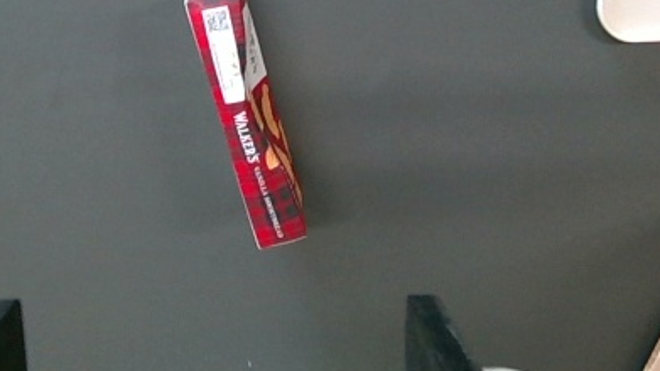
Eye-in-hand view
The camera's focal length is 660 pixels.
Along the gripper's pointing direction, the box near <247, 113> lies ahead of the fingertips by 33.7 cm.
Seen from the wrist camera, the box near <247, 113> is offset from the fingertips by 0.6 cm to the right.
